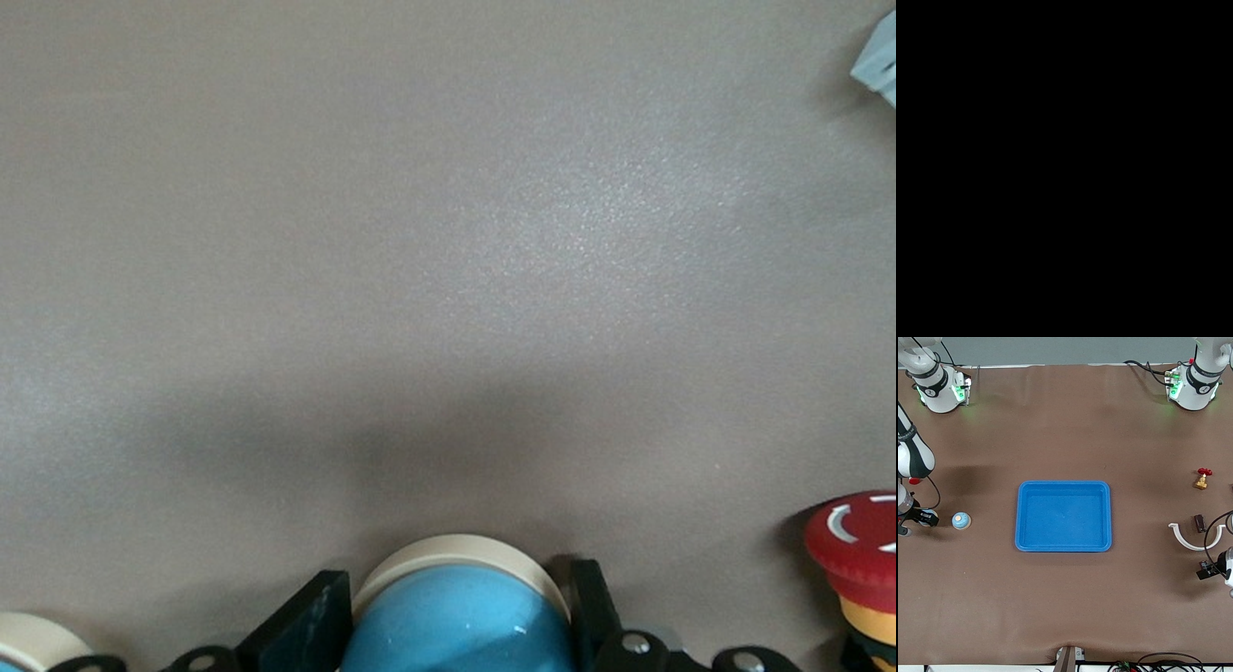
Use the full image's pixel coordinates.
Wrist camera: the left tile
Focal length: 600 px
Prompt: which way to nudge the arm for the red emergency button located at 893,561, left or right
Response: right

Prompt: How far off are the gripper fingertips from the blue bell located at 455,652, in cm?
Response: 4.7

